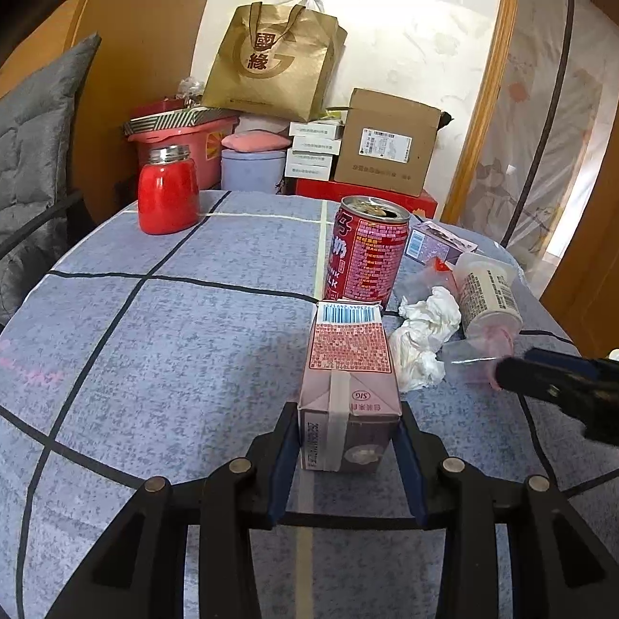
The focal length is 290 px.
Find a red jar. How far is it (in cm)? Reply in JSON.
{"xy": [168, 190], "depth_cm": 25.4}
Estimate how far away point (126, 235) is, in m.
0.261
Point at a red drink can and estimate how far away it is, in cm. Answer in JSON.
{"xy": [368, 250], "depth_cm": 17.8}
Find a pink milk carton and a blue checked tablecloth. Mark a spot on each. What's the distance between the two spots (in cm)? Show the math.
Pink milk carton: at (349, 380), depth: about 10.4 cm
Blue checked tablecloth: at (161, 342), depth: about 16.7 cm
Difference across the image: about 12.5 cm
Depth difference = 16.7 - 10.4 = 6.3 cm
Straight-line distance = sqrt(difference across the image^2 + depth difference^2) = sqrt(12.5^2 + 6.3^2) = 14.0 cm
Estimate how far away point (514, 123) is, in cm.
84.5
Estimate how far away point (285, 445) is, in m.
0.088
